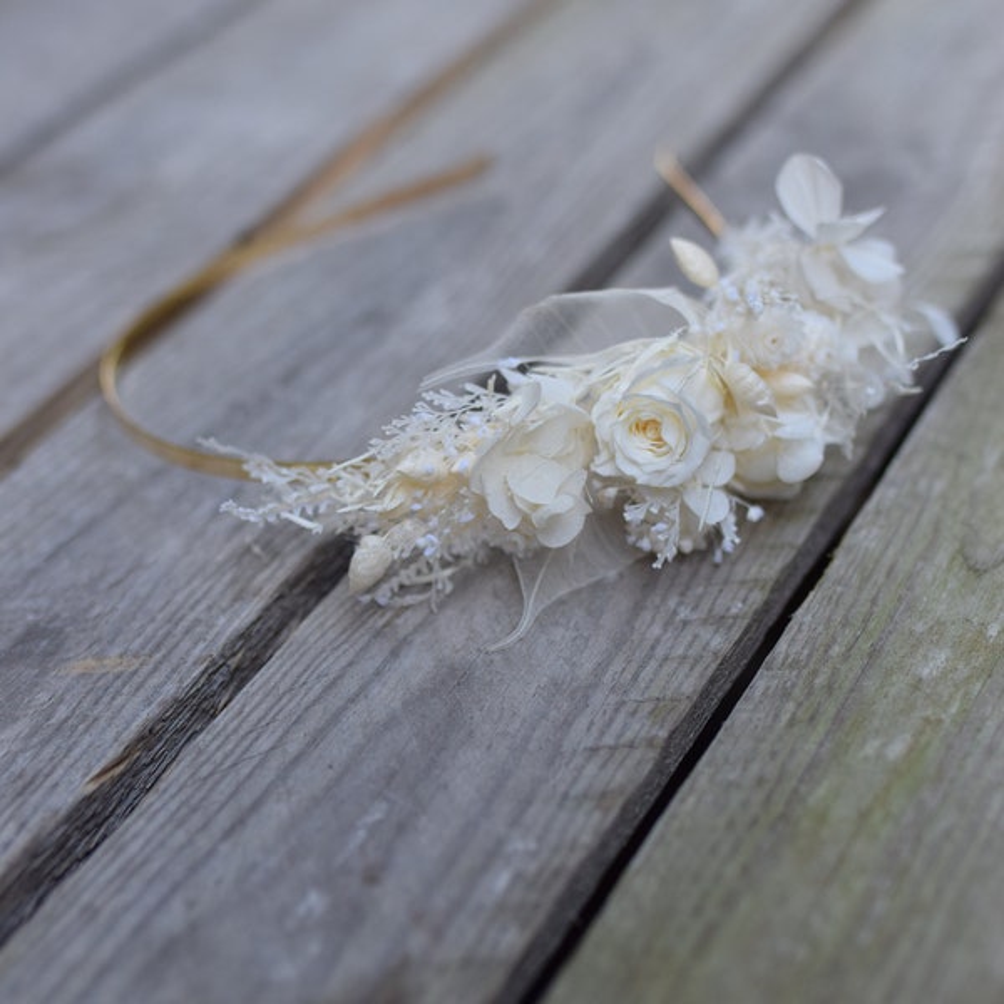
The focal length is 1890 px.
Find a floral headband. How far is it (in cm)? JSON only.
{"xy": [628, 415], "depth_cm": 43.2}
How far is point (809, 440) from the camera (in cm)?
44.6
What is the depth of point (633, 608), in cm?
44.0
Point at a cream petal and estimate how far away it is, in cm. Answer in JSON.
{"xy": [809, 193], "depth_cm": 46.9}
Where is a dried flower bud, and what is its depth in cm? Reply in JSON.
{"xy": [368, 563], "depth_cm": 44.2}
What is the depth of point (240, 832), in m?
0.396
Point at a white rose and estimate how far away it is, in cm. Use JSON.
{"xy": [539, 476], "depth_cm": 43.0}
